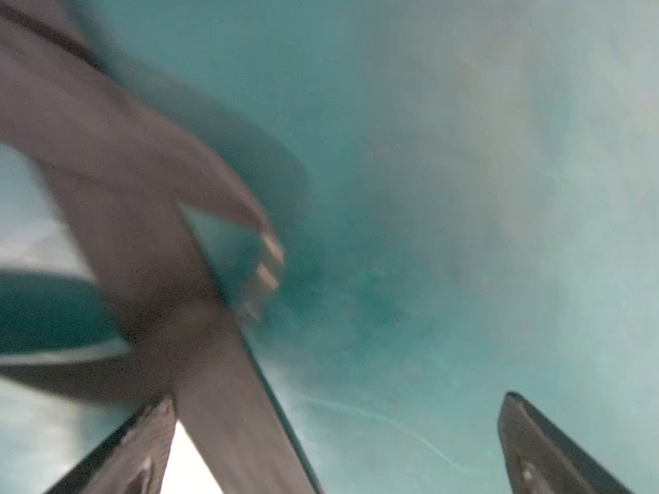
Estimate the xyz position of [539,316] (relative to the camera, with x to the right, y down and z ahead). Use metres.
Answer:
(0.081, 0.025, 0.134)

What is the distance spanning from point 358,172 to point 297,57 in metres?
0.034

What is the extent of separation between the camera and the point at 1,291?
0.274ft

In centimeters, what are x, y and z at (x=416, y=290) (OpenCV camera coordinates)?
(2.9, 1.3, 11.6)

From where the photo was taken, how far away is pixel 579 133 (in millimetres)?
123

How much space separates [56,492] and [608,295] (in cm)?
18.5

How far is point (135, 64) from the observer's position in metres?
0.081

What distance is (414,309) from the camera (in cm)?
11.7

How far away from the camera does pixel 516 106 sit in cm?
11.3

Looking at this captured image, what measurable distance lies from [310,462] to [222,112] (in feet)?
0.343

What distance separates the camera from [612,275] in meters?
0.141

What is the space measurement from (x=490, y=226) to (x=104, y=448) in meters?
0.123

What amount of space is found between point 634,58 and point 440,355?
0.127 meters

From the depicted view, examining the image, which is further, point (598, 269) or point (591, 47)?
point (598, 269)

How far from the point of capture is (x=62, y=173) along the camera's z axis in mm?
82

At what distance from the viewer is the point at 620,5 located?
11.7 cm

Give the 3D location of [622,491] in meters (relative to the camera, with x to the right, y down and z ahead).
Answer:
(0.055, 0.042, 0.067)

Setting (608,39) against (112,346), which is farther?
(608,39)

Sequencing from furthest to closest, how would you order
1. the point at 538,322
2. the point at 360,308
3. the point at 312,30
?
1. the point at 538,322
2. the point at 360,308
3. the point at 312,30

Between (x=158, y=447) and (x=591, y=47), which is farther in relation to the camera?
(x=591, y=47)

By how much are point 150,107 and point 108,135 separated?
0.46 inches

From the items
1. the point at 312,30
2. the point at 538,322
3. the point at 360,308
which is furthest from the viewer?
the point at 538,322

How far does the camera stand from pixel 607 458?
0.162 m
